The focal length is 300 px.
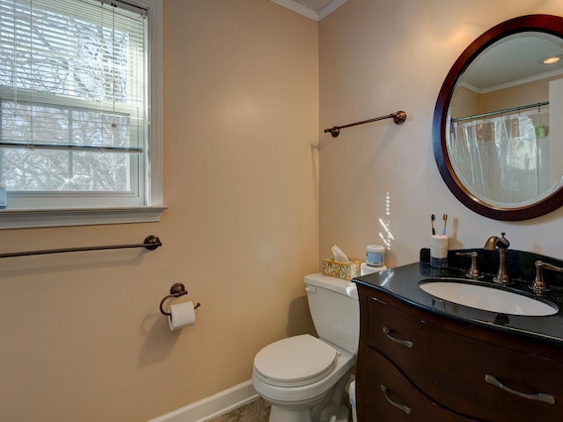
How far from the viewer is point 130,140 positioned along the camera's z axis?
1493 millimetres

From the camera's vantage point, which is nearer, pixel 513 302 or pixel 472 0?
pixel 513 302

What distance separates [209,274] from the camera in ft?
5.56

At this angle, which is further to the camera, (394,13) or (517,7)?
(394,13)

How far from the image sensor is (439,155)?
139 centimetres

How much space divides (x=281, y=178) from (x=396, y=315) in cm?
116

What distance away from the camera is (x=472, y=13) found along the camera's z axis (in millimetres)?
1278

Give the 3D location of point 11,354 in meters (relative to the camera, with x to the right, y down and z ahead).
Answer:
(-1.09, 0.58, 1.25)

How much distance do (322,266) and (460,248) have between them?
2.74 ft

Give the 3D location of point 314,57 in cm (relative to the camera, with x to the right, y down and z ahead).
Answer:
(24, -107, 209)

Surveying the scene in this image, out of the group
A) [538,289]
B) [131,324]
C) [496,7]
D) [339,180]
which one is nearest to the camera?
[538,289]

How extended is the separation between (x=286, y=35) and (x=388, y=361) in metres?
1.94

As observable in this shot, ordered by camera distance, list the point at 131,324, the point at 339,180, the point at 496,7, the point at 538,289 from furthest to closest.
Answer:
the point at 339,180 > the point at 131,324 > the point at 496,7 > the point at 538,289

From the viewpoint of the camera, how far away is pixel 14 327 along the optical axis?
1257 millimetres

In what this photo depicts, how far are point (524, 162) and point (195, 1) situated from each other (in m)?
1.75

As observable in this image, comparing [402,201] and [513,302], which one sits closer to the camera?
[513,302]

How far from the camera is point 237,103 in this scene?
1758 mm

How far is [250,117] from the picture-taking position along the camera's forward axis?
1807mm

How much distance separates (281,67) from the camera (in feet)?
6.32

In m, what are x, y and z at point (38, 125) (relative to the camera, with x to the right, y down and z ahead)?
(-1.03, -0.36, 1.31)

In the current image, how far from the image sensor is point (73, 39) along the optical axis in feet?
4.46

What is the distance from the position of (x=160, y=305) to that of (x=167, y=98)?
105cm

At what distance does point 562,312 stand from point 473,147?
2.46 feet
